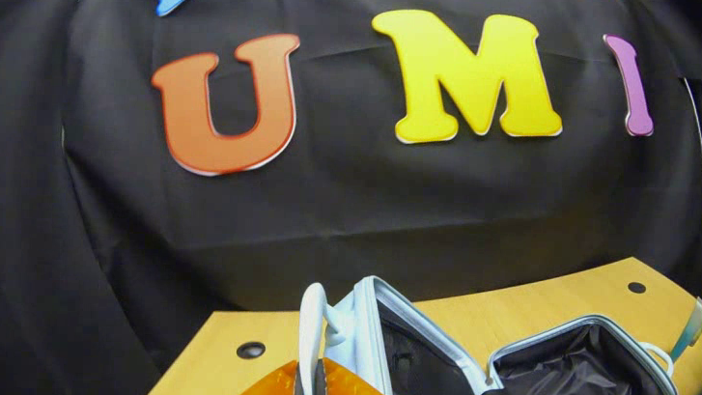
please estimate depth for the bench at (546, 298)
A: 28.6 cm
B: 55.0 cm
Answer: B: 55.0 cm
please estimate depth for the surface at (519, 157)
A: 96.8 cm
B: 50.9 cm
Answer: B: 50.9 cm
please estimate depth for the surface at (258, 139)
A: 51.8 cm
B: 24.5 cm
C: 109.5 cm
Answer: A: 51.8 cm
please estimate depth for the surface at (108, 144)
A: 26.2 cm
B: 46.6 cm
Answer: B: 46.6 cm
